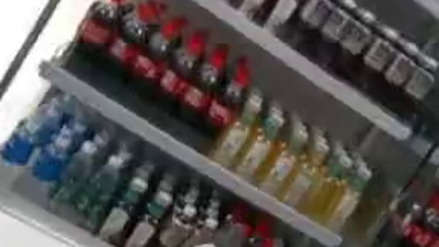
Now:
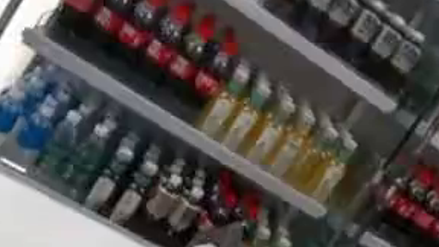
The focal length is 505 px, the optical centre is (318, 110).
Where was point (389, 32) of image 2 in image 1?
[402, 60]
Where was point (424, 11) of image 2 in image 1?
[436, 38]
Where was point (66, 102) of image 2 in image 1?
[81, 133]
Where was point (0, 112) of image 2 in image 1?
[17, 143]
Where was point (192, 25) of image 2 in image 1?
[206, 55]
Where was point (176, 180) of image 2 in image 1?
[189, 211]
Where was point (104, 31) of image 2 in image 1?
[119, 62]
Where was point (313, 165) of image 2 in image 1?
[327, 194]
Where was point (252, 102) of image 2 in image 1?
[265, 132]
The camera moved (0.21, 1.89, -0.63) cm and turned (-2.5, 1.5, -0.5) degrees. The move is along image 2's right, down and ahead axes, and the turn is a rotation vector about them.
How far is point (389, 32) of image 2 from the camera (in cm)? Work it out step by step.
Match in image 1: (402, 60)
Lens distortion: small
Corrected for the turn = (402, 60) rotated by (2.5, -1.5, 0.5) degrees = (389, 39)
Disparity in y = 39 - 32 = 7 px, too small to triangulate
Depth by eye ≈ 140.8 cm
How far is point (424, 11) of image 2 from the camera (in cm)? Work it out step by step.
Match in image 1: (436, 38)
Lens distortion: small
Corrected for the turn = (436, 38) rotated by (2.5, -1.5, 0.5) degrees = (424, 17)
Disparity in y = 17 - 11 = 6 px, too small to triangulate
Depth by eye ≈ 155.6 cm
